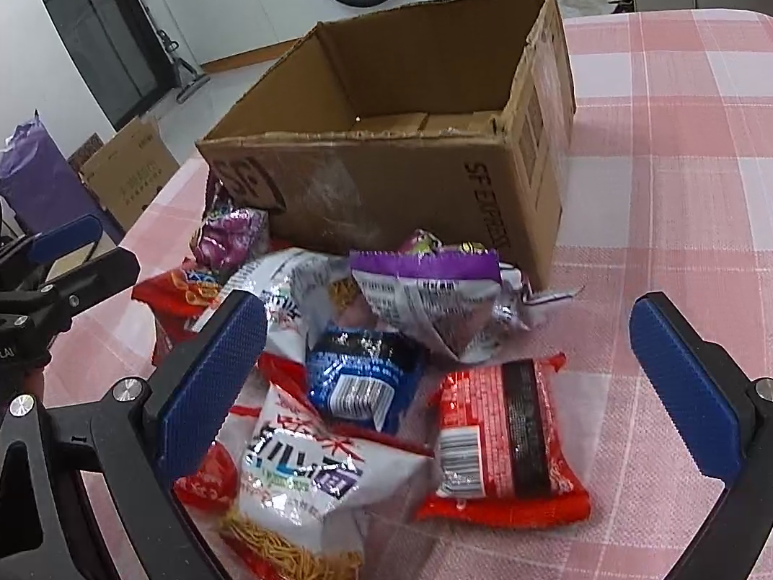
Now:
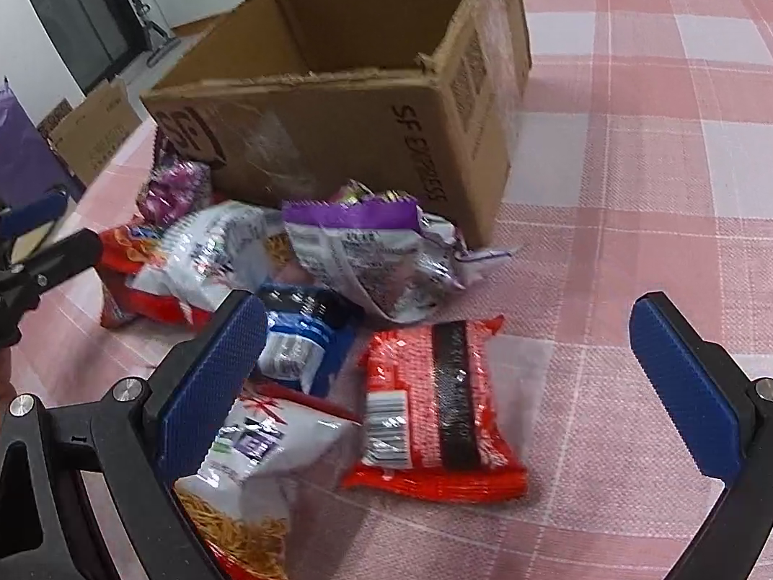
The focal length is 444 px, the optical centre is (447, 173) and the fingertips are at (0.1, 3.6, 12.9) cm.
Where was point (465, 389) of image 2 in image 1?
[535, 423]
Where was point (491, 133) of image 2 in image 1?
[548, 181]
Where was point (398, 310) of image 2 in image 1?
[466, 351]
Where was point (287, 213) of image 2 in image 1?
[355, 261]
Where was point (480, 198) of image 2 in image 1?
[540, 244]
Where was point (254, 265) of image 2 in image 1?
[319, 309]
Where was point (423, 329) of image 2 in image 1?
[493, 368]
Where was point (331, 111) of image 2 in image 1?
[400, 165]
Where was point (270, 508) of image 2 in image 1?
[346, 540]
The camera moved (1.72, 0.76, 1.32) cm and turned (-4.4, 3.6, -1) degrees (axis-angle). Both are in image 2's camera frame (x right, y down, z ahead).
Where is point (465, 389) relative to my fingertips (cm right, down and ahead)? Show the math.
Same point in image 1: (535, 423)
Lens distortion: too large to triangulate
Depth by eye ~ 15.7 cm
Right of the camera ~ 0.7 cm
Down from the camera ~ 8.4 cm
From the fingertips = (right, down, depth) - fingertips = (0.7, 8.4, 15.7) - (0.1, 3.6, 12.9) = (0.6, 4.8, 2.8) cm
Between the fingers? no
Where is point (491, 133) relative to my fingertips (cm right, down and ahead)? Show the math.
Same point in image 1: (548, 181)
Lens distortion: small
Without the rotation = (548, 181) rotated by (4.4, -3.6, 1) degrees = (519, 148)
Shift in x = 519 - 491 = 28 px
Pixels from centre = 519 - 447 = 72 px
Depth = (focal length * move right - pixels from centre * move ahead) / shift = (444 * 1.72 - 72 * 1.32) / 28 = (763.68 - 95.04) / 28 = 668.64 / 28 = 23.9 cm
Right of the camera = (x - centre x) * depth / focal length = (491 - 447) * 23.9 / 444 = 2.4 cm
Down from the camera = (y - centre y) * depth / focal length = (133 - 173) * 23.9 / 444 = -2.2 cm
From the fingertips = (right, down, depth) - fingertips = (2.4, -2.2, 23.9) - (0.1, 3.6, 12.9) = (2.3, -5.8, 11.0) cm
Between the fingers? no
